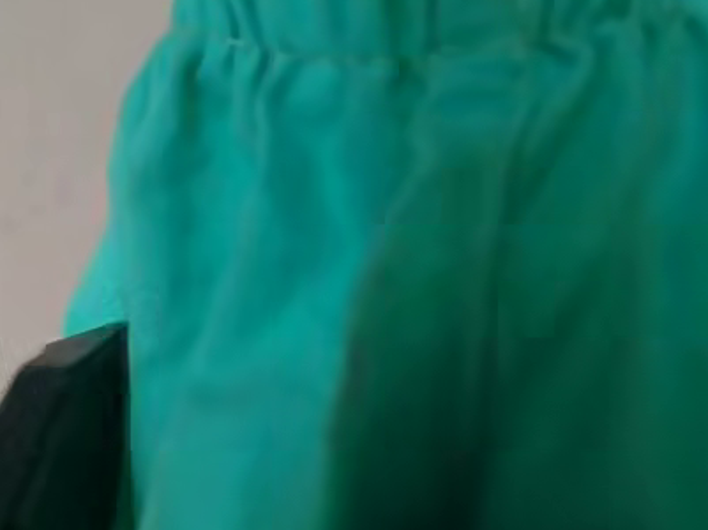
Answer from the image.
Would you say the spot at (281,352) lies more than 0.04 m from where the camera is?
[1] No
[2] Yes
[2]

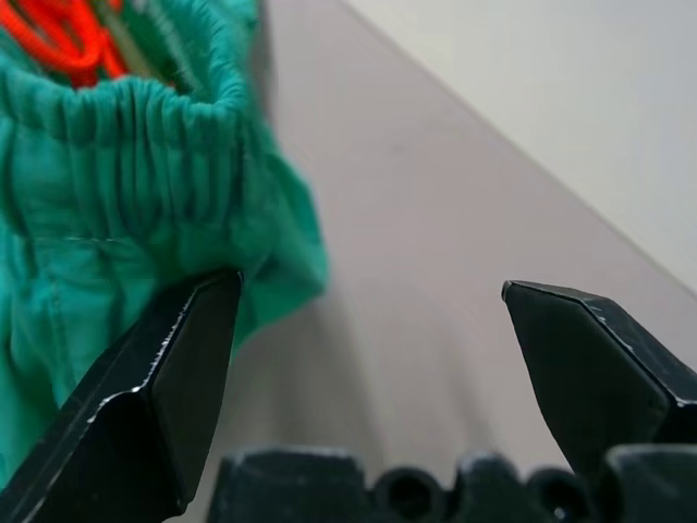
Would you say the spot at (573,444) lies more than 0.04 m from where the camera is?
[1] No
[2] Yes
[2]

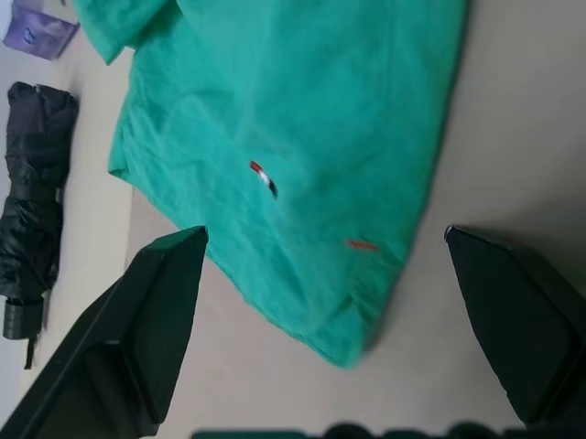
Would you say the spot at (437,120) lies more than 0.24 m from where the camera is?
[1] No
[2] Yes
[1]

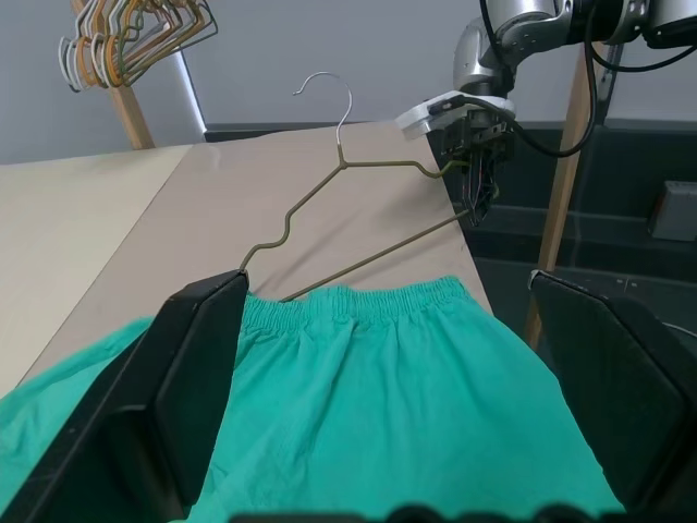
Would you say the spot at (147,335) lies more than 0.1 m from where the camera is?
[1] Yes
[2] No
[2]

